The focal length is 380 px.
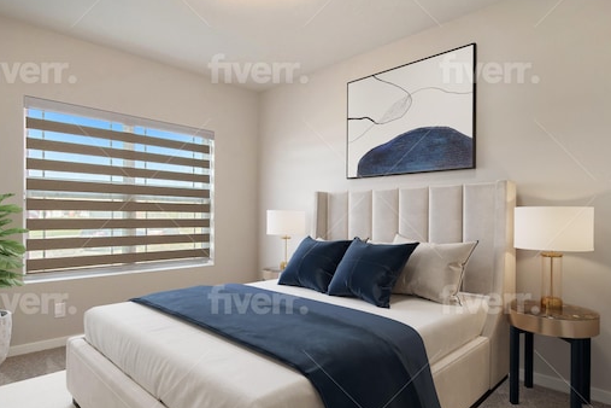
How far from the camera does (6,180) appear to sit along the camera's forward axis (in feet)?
9.74

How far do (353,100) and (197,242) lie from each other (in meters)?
2.26

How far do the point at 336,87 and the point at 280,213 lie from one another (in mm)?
1388

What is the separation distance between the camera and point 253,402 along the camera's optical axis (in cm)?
119

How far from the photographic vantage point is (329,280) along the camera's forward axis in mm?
2770

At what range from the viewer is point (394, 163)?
3360mm

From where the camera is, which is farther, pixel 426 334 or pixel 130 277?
pixel 130 277

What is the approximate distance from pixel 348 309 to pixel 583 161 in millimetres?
1778

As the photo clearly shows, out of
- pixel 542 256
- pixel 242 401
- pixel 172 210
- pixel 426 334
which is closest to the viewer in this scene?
pixel 242 401

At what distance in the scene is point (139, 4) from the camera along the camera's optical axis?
283 centimetres

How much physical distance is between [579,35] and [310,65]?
226cm

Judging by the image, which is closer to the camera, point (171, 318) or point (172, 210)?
point (171, 318)

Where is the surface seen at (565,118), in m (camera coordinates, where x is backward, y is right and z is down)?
(-2.56, 1.70, -0.55)

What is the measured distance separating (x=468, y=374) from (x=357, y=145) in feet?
7.16

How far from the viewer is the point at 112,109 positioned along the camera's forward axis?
3.52 m

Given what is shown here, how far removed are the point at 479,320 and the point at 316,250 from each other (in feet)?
3.91

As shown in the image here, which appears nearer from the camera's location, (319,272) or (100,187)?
(319,272)

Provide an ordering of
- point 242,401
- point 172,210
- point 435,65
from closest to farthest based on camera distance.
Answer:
1. point 242,401
2. point 435,65
3. point 172,210

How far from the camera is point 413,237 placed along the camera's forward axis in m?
3.07

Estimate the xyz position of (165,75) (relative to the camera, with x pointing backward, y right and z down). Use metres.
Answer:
(-3.90, -1.43, -1.31)

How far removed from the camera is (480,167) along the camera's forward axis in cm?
293

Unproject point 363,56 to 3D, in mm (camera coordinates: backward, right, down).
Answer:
(-3672, 545, -1396)

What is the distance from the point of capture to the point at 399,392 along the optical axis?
157 centimetres
